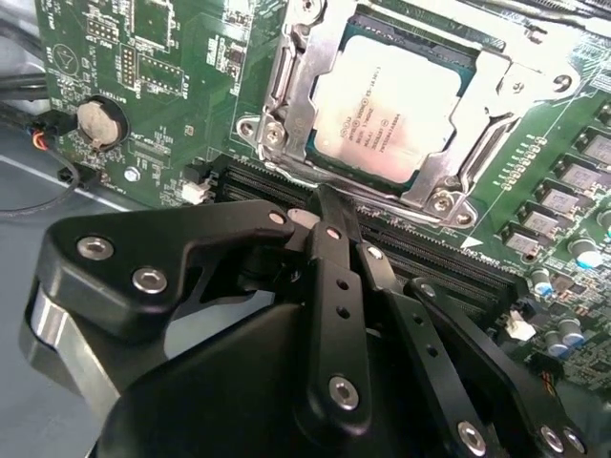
Question: How much further away from here is point (528, 391) than point (364, 424)? (in centimetres)
Answer: 3.0 centimeters farther.

Question: closer to camera: point (598, 365) or point (232, 67)?
Answer: Point (232, 67), it seems.

Question: What's the z-distance of the cpu near (380, 123) from the camera? (in centimetres)
Answer: Its depth is about 13.2 centimeters.

